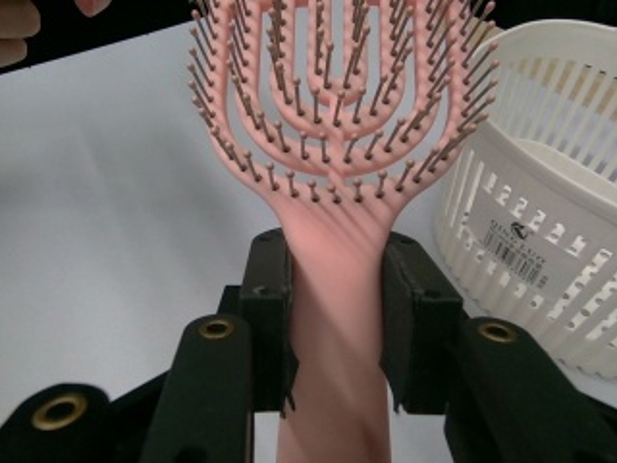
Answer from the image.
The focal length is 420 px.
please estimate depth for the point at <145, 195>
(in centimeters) 29.0 centimeters
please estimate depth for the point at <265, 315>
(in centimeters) 7.2 centimeters
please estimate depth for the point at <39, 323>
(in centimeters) 22.7 centimeters
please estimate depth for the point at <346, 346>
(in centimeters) 8.6 centimeters
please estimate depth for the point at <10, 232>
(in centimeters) 27.1 centimeters
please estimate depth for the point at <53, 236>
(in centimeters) 26.8 centimeters
